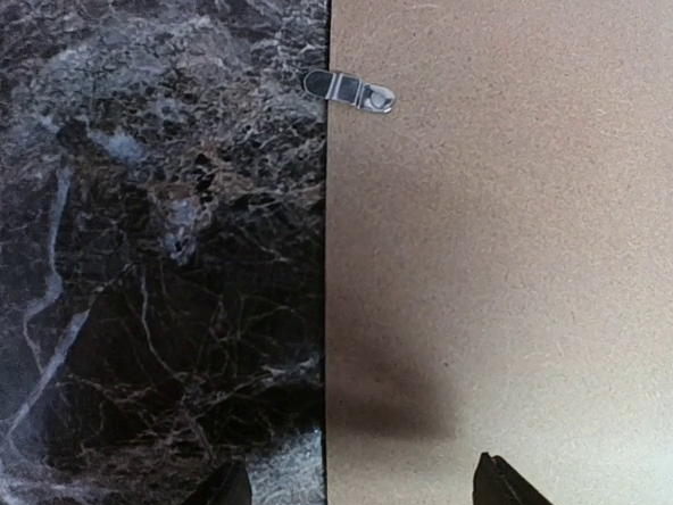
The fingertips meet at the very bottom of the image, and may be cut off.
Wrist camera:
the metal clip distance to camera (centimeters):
9.6
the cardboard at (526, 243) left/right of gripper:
right
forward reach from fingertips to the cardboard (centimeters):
4.3
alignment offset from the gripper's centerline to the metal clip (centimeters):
left 0.8; up 9.4
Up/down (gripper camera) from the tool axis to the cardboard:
up
